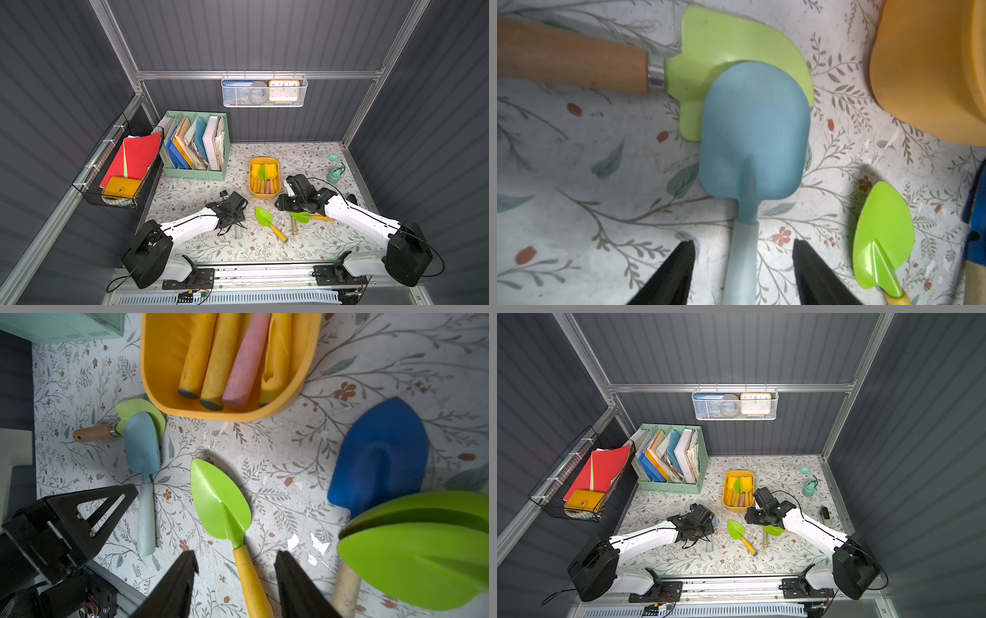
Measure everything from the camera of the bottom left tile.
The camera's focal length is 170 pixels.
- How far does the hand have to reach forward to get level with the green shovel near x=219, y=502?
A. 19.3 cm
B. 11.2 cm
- B
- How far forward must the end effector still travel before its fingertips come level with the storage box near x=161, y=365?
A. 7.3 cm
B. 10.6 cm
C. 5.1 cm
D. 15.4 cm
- D
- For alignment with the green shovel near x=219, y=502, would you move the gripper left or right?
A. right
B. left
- B
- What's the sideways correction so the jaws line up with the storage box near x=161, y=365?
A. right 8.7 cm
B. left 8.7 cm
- B
